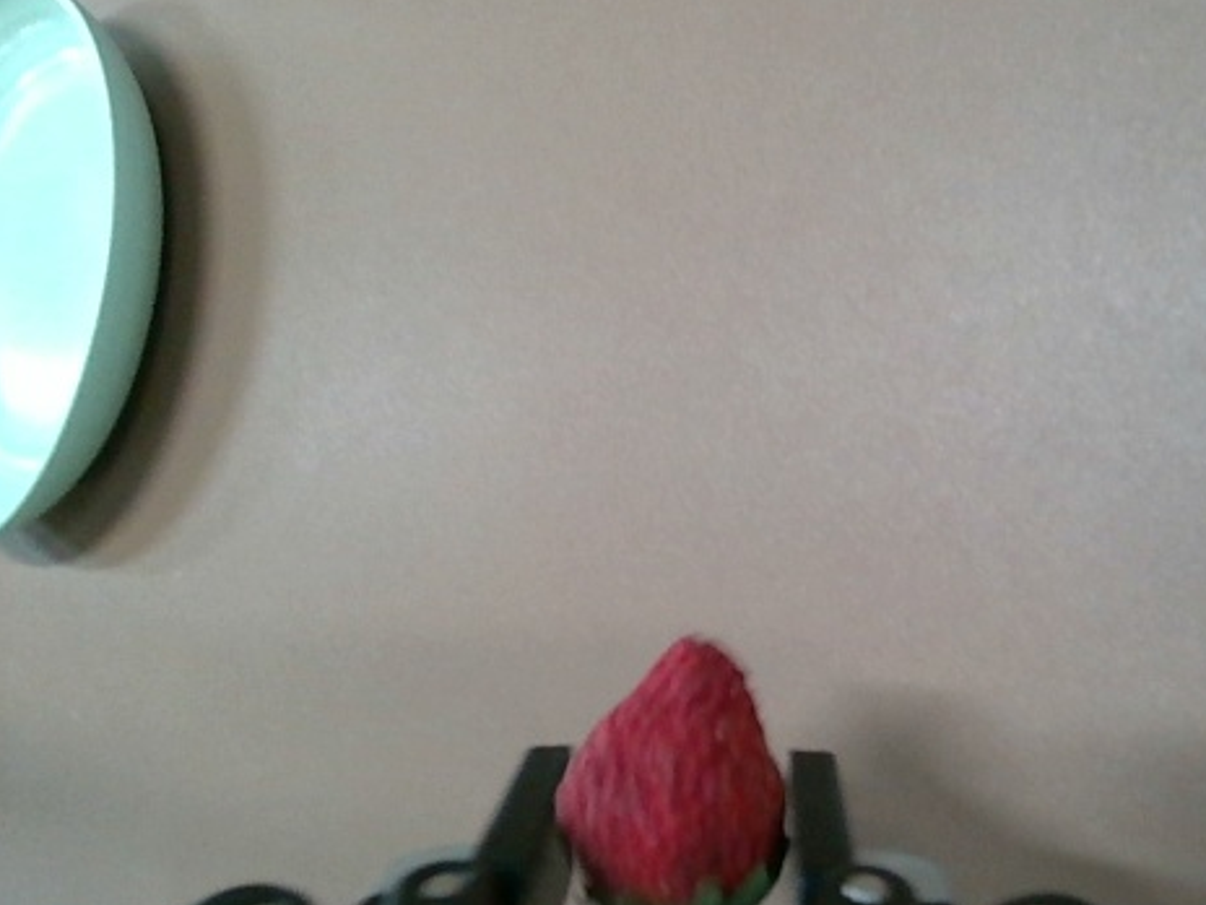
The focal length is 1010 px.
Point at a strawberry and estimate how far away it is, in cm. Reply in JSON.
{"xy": [671, 789], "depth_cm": 12.1}
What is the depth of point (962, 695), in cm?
18.2
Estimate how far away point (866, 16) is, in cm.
20.4
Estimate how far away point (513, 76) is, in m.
0.26
